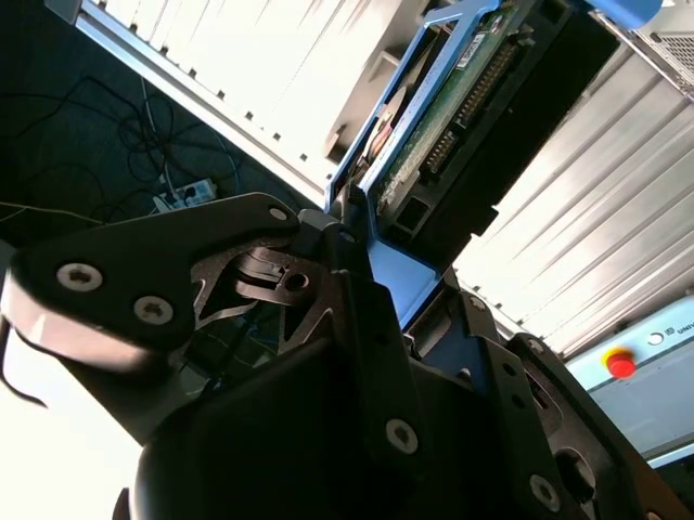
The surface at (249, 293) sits 11 cm from the camera.
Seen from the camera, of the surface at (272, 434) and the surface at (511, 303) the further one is the surface at (511, 303).
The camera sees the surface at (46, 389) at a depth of 7 cm.
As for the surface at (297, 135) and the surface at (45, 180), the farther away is the surface at (45, 180).
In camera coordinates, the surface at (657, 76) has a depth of 42 cm.
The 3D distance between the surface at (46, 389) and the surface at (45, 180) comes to 179 cm.
